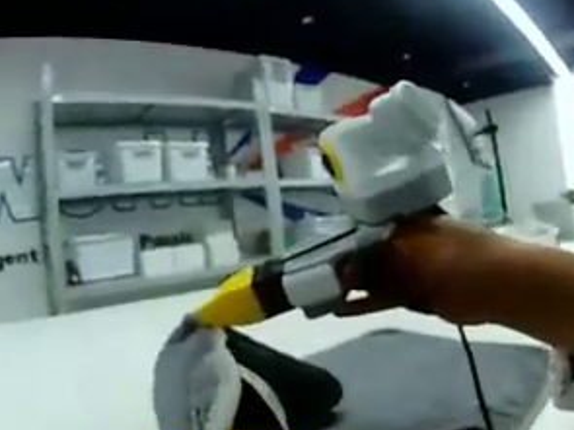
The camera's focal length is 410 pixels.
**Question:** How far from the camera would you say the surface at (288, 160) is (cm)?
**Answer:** The surface at (288, 160) sits about 347.5 cm away.

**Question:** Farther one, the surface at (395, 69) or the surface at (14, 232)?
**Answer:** The surface at (395, 69) sits farther back.

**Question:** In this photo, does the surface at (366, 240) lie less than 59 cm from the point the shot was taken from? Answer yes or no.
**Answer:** Yes

